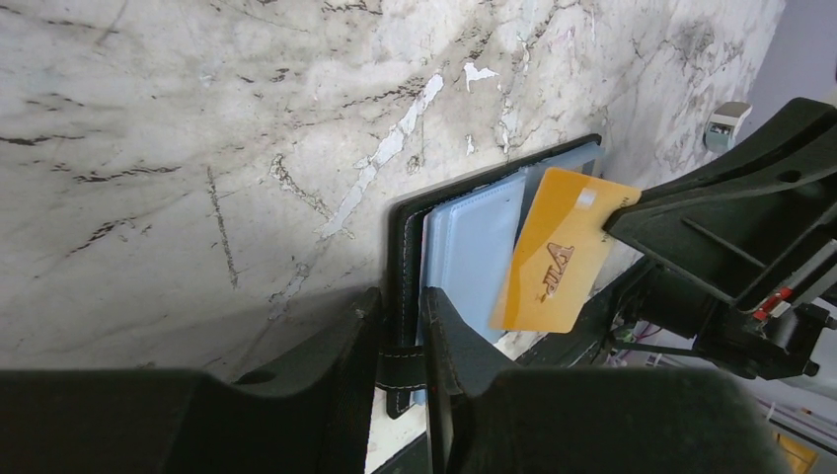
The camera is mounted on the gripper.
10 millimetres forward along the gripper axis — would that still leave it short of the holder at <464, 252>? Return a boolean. True
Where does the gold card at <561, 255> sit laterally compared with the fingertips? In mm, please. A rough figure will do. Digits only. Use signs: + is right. 76
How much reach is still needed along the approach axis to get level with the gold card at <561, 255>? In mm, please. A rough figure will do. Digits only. 47
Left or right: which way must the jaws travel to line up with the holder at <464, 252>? right
